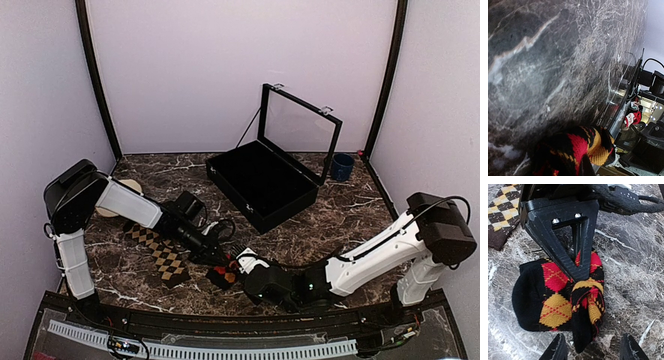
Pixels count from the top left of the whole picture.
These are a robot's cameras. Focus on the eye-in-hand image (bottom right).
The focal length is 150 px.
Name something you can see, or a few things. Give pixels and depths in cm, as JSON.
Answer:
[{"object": "red-and-orange argyle sock", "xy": [550, 294], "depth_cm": 15.5}]

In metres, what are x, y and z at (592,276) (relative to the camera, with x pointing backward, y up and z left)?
(-0.153, -0.005, -0.017)

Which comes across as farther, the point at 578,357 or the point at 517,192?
the point at 517,192

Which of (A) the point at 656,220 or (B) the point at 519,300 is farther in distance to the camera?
(A) the point at 656,220

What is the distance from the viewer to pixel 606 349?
0.458ft

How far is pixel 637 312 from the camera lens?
15.9 cm

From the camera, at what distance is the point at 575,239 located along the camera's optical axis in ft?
0.498

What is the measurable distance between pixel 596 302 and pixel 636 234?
138 mm

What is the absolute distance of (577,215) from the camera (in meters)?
0.128

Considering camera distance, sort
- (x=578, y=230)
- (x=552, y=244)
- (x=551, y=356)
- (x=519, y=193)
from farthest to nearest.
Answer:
(x=519, y=193) > (x=578, y=230) > (x=552, y=244) > (x=551, y=356)

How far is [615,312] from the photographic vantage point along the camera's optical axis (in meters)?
0.158

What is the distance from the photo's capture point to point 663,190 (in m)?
0.273

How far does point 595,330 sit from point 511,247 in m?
0.145

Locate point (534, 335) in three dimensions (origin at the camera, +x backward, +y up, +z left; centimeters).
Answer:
(-14.2, -6.5, 4.4)

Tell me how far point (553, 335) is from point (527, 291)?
0.053 m

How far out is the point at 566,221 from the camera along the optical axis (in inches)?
4.94

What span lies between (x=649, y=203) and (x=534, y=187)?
0.248 metres

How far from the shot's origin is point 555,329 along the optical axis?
143 mm
